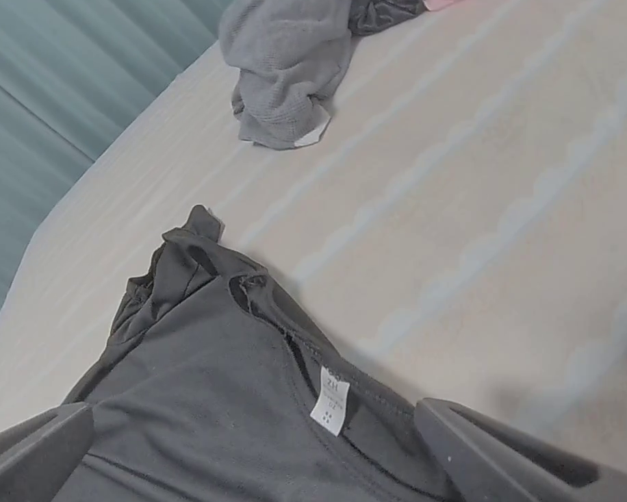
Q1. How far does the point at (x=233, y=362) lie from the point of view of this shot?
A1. About 230 millimetres.

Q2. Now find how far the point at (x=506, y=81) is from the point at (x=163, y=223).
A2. About 390 millimetres.

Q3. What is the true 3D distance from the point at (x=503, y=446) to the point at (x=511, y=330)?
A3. About 101 millimetres.

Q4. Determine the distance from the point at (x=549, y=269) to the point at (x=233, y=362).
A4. About 192 millimetres.

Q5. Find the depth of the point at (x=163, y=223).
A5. About 418 millimetres.

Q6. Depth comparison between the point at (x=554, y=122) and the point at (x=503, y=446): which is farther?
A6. The point at (x=554, y=122).

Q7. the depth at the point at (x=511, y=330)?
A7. About 155 millimetres.

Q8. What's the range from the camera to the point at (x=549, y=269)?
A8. About 158 millimetres.

